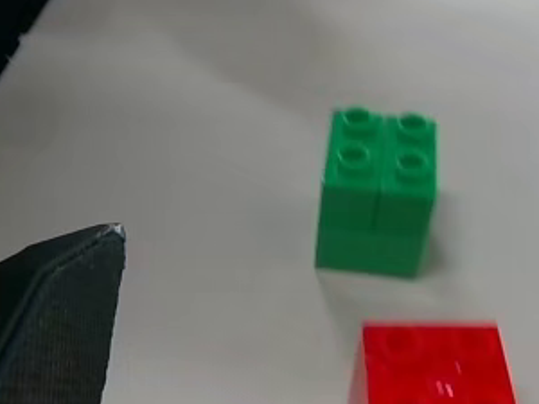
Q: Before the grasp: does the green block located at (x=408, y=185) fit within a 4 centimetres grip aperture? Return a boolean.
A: true
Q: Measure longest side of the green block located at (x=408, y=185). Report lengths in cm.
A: About 3.4 centimetres.
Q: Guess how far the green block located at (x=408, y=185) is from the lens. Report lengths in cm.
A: 18.8 centimetres.
